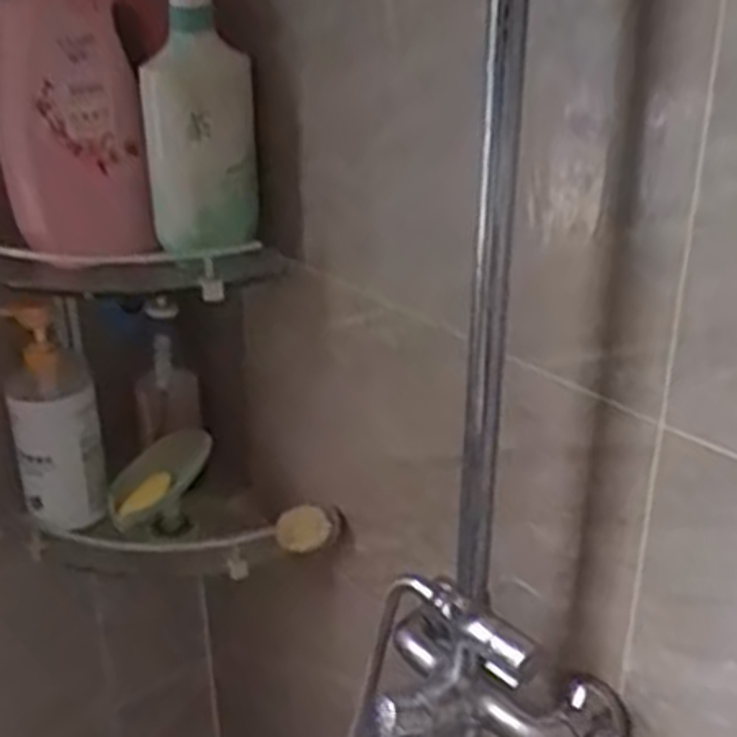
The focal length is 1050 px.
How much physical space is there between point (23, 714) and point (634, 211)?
0.817m

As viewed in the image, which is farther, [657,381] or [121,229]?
[121,229]

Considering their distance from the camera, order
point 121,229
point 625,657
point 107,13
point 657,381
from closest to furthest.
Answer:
point 657,381, point 625,657, point 107,13, point 121,229

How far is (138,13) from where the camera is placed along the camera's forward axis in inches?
33.40

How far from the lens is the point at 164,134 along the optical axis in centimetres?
82.2

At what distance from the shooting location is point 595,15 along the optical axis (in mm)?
622

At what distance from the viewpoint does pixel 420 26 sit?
0.731m

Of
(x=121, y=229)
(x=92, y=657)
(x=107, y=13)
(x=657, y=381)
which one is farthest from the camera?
(x=92, y=657)

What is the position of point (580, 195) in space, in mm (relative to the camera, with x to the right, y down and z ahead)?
(129, -105, 659)

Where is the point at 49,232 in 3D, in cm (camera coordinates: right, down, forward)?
(-26.1, -11.1, 85.7)

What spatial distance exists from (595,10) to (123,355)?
55.3cm

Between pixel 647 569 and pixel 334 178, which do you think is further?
pixel 334 178

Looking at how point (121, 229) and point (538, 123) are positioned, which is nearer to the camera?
point (538, 123)

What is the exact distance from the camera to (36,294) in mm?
899

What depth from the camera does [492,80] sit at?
1.955 feet

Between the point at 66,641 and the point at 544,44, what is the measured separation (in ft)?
2.496

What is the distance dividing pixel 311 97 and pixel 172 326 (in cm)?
28.2

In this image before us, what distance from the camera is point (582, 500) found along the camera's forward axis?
71.6 centimetres

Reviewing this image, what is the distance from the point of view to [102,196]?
89.1 cm

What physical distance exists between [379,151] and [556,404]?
243 mm

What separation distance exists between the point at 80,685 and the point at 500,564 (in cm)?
54.7

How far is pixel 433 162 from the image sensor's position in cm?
77.0

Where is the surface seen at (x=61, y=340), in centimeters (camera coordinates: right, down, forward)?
(-28.0, -2.5, 95.2)
